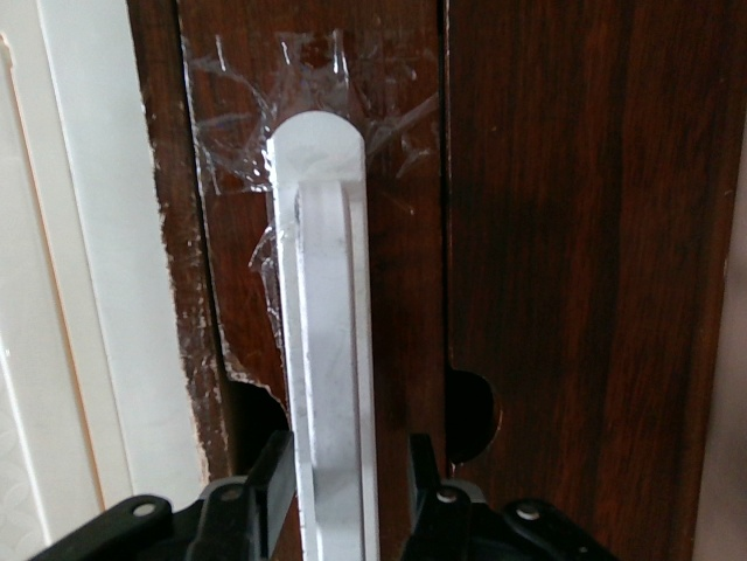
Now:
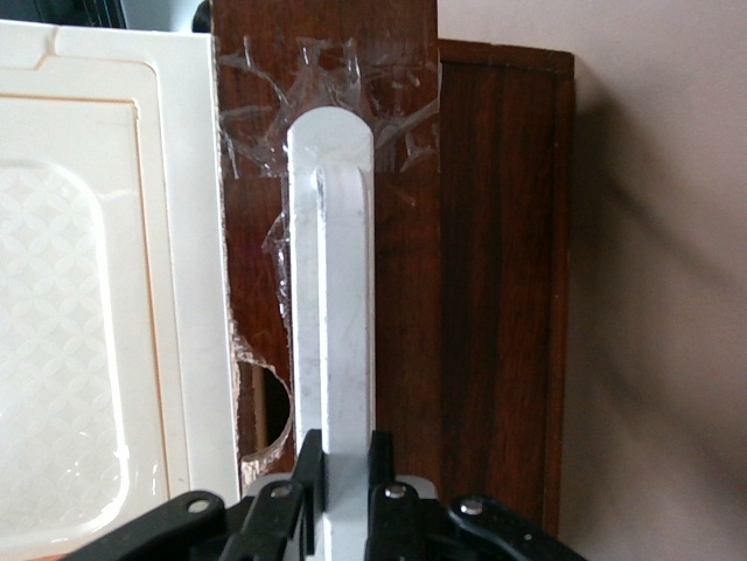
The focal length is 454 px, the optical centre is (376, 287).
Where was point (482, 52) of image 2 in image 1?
out of view
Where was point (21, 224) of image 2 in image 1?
out of view
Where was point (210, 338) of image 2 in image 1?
[165, 405]
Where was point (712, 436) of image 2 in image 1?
out of view
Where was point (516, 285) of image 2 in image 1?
[638, 315]
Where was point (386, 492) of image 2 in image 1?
on the gripper
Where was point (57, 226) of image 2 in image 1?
out of view
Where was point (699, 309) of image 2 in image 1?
out of view
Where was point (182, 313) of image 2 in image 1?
[120, 371]
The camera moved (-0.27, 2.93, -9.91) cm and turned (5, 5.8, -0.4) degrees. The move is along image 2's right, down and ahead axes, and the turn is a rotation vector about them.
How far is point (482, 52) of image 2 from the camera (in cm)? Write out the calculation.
Match in image 1: out of view, so can't triangulate
Estimated depth ≈ 26.7 cm
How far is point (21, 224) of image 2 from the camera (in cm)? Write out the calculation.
Match in image 1: out of view, so can't triangulate
Estimated depth ≈ 23.0 cm
